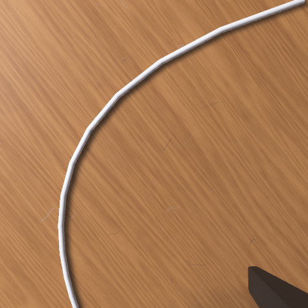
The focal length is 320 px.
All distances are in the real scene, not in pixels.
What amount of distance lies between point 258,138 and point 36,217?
0.168 m

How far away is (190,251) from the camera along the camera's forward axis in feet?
0.774

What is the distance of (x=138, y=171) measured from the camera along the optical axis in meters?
0.230

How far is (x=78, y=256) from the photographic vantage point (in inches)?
9.10

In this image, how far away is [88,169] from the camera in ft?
0.748

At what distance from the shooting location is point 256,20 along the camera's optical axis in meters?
0.230

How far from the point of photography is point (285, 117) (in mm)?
235

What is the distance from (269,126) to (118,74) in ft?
0.371

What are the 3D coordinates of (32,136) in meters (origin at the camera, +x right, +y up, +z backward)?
(-0.086, 0.012, -0.224)

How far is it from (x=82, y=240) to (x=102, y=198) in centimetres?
3.4

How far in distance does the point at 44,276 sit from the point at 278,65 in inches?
8.84

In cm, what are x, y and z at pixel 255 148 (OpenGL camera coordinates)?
(7.2, 0.4, -23.5)

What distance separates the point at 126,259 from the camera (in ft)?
0.766

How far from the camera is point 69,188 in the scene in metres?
0.228

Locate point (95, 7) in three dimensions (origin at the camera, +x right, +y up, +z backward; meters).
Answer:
(-0.041, 0.101, -0.222)

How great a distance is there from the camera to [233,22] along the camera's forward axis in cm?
22.6
